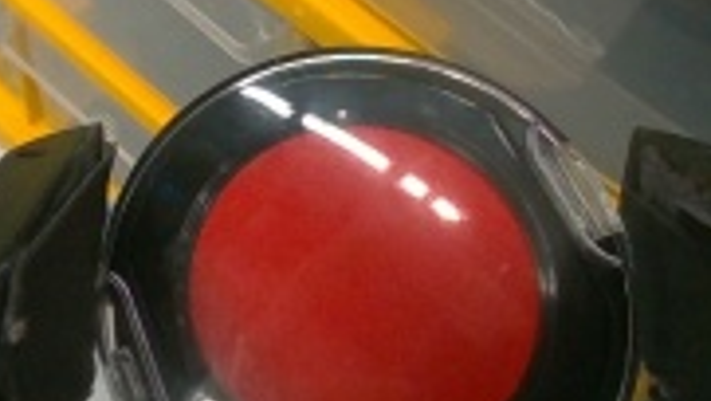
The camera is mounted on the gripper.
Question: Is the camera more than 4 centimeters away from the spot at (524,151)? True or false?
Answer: true

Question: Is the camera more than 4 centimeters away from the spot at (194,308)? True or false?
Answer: true

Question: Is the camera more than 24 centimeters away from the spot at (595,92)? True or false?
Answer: false

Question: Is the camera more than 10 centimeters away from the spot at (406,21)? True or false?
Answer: true

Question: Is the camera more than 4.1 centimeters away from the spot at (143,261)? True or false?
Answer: true

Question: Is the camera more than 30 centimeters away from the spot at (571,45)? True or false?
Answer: false

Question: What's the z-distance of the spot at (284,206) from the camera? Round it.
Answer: 9 centimeters

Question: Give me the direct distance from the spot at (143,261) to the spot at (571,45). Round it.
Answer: 10 centimeters

